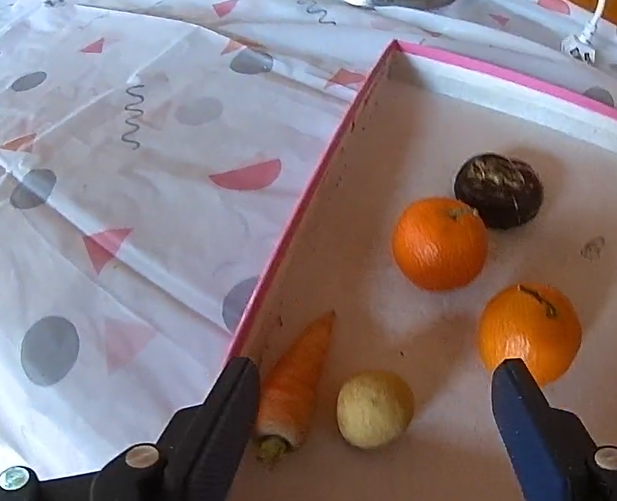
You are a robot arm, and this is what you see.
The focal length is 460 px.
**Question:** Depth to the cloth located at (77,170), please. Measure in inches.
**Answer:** The depth is 9.4in.

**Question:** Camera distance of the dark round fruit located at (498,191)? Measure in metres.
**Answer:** The dark round fruit located at (498,191) sits about 0.206m away.

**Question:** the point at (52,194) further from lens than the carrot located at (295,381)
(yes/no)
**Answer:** yes

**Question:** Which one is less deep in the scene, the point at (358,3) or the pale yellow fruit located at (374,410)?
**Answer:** The pale yellow fruit located at (374,410).

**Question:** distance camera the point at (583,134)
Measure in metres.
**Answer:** Somewhere near 0.273m.

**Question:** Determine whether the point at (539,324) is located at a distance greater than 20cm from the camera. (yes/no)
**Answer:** no

